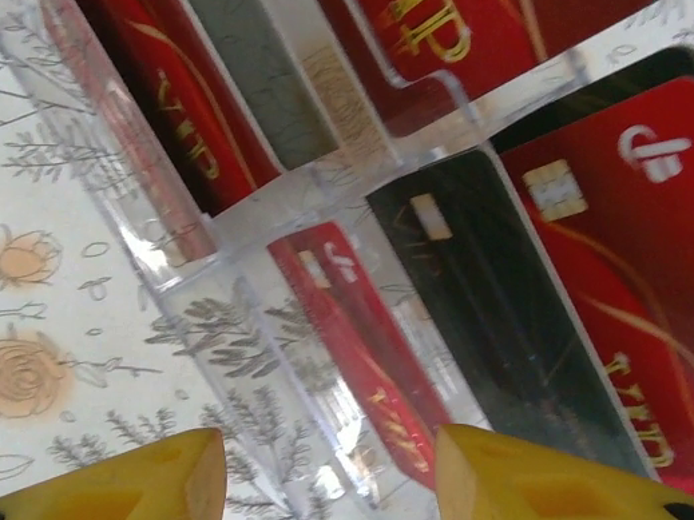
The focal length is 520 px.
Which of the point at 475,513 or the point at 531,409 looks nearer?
the point at 475,513

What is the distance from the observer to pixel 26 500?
0.066m

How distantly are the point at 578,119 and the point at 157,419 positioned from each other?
15.7cm

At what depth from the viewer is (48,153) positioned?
0.534 ft

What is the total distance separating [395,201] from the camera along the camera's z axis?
12.4 centimetres

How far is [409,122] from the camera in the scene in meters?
0.110

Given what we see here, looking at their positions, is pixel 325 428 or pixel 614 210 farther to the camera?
pixel 325 428

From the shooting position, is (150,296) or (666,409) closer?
(666,409)

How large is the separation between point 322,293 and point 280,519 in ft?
0.329

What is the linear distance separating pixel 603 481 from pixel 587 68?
175mm

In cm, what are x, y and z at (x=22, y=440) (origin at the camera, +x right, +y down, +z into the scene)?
(-10.8, 6.0, 16.8)

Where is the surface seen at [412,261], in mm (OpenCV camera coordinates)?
(16, 0, 133)

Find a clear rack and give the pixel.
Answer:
(147, 233)

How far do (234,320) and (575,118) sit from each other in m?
0.126

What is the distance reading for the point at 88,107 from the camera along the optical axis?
0.164 m

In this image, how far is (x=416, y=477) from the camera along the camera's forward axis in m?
0.158

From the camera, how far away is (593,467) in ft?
0.242

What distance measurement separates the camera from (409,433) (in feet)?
0.471
